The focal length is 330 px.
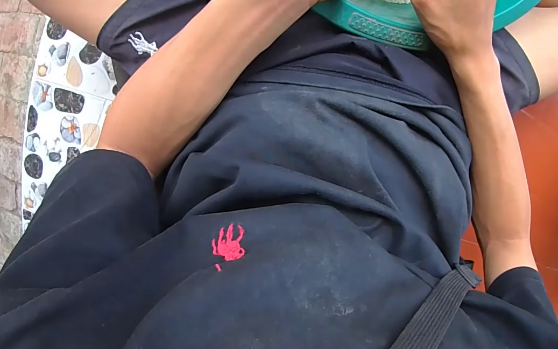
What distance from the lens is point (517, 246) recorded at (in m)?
0.29

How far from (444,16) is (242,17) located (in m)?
0.16

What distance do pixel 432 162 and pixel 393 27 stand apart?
12.3 cm

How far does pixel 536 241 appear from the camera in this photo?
48.3 cm

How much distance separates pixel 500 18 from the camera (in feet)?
0.84

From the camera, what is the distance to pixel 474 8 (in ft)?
0.67

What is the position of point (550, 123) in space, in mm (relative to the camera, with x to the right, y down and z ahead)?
(453, -98, 416)

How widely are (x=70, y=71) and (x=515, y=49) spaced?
717mm

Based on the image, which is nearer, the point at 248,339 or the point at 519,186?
the point at 248,339

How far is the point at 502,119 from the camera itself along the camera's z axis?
256 mm

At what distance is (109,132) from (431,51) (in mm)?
299

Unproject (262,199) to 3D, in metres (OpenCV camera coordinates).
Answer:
(-0.011, 0.017, 0.228)

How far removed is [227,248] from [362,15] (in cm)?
21.1

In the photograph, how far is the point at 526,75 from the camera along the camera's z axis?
0.28m

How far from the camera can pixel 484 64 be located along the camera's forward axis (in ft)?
0.76

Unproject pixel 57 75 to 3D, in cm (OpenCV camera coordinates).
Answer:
(-44.8, -20.1, 53.2)

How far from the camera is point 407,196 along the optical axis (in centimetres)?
25.2

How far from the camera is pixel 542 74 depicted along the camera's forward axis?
0.929 feet

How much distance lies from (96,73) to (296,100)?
0.49m
